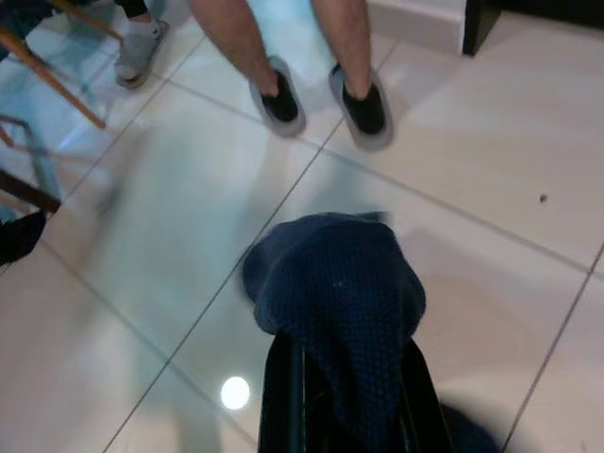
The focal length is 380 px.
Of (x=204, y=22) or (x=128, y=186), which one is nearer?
(x=204, y=22)

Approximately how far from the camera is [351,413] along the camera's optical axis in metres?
0.065

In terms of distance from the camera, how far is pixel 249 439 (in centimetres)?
68.0

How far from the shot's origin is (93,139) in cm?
107.3

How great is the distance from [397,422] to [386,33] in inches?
38.84

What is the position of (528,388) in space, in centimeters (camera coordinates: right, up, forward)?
(35.2, -26.2, 59.4)

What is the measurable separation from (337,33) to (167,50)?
2.277 feet

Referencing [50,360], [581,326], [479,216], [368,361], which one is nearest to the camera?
[368,361]

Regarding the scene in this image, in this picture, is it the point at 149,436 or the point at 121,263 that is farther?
the point at 121,263

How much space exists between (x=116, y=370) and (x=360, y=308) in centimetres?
89.5

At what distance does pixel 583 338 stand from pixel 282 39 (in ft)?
3.111

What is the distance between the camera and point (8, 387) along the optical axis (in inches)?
33.82

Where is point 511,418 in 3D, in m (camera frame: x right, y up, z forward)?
(0.322, -0.305, 0.588)

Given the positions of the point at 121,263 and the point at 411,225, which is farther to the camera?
the point at 121,263

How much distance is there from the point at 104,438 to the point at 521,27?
124.9 centimetres

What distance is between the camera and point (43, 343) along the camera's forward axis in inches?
34.55

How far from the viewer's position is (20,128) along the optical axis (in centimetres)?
116.7

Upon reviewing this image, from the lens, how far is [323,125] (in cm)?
89.4

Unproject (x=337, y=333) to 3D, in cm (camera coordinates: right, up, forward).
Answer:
(0.6, -2.1, 7.0)

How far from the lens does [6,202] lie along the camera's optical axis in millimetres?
1005

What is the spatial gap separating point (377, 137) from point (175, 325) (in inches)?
23.22

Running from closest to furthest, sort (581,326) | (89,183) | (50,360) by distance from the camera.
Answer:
(581,326)
(50,360)
(89,183)

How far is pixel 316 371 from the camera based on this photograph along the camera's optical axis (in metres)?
0.070
